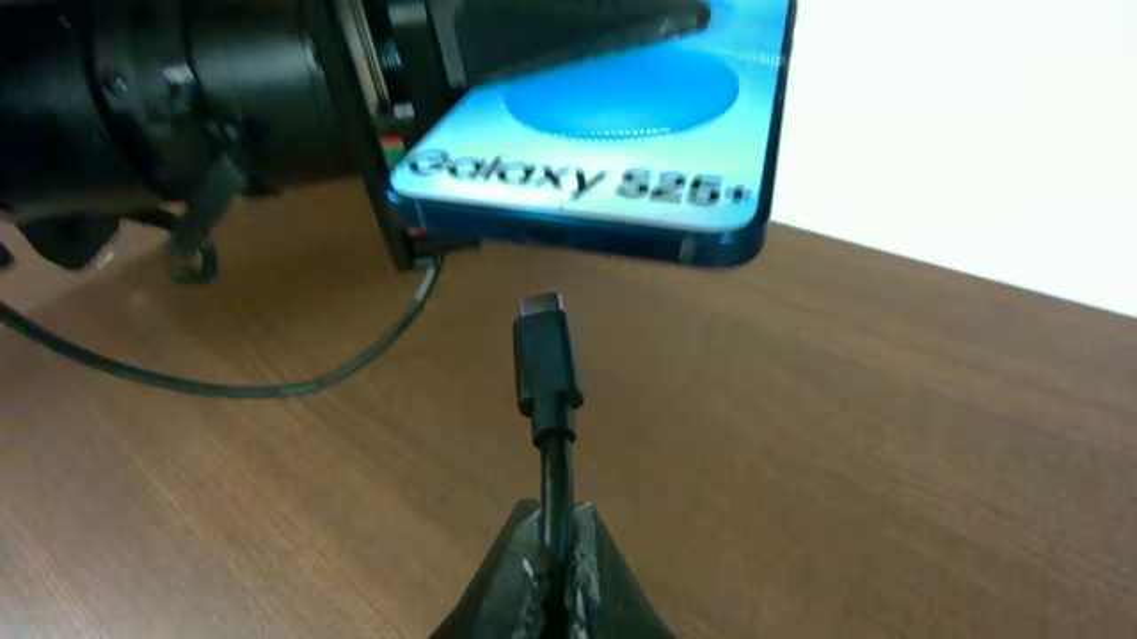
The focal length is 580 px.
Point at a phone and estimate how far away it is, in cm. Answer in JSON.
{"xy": [606, 153], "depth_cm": 11.9}
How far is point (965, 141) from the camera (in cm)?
44.0
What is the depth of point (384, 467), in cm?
41.5
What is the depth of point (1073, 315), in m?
0.451
